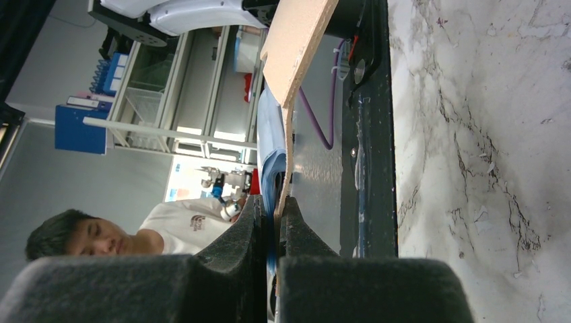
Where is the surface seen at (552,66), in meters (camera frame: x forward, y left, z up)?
(0.134, -0.123, 0.045)

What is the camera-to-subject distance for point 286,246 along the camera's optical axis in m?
0.081

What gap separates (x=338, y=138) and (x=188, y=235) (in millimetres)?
782

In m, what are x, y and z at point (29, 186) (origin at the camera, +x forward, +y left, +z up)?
(2.311, 2.065, -0.188)

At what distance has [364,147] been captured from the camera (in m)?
0.336

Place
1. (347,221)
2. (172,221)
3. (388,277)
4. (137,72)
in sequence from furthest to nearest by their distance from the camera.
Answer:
(137,72)
(172,221)
(347,221)
(388,277)

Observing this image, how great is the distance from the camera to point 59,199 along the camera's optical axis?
91.23 inches

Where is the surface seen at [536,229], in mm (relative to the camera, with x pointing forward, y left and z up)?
(131, -113, -30)

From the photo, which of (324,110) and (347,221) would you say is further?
(324,110)

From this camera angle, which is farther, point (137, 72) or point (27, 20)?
point (27, 20)

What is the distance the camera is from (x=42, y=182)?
232.8 cm

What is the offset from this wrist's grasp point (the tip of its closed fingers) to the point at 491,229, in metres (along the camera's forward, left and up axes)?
(0.005, -0.114, -0.017)

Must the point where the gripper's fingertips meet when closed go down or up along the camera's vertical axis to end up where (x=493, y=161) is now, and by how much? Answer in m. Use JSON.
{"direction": "up", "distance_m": 0.020}

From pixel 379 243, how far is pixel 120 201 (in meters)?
2.567

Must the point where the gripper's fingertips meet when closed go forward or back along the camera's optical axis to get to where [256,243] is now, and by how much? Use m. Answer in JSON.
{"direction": "back", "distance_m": 0.066}

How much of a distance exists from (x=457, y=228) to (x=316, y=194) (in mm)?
342

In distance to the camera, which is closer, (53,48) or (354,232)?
(354,232)

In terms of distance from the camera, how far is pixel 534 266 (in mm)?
129

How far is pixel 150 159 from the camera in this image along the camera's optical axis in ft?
8.133

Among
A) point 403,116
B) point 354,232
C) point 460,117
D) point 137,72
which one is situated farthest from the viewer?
point 137,72

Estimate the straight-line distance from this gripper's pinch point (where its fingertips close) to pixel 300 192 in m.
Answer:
0.495

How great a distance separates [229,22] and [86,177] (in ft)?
8.326

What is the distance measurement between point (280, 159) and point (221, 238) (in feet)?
0.127

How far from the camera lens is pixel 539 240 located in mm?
129

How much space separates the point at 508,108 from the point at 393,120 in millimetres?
131

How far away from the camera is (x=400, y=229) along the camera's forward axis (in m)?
0.241

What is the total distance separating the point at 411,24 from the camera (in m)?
0.267
